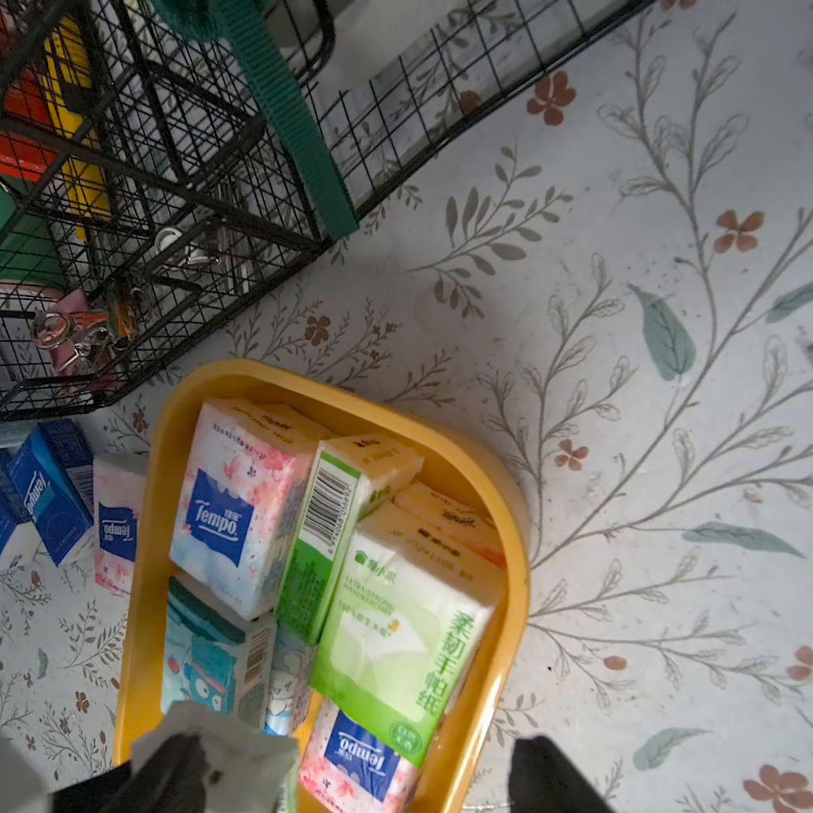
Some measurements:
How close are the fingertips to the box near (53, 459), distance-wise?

Something like 32 centimeters.

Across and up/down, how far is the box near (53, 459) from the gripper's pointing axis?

Move 20 centimeters to the left and 6 centimeters down.

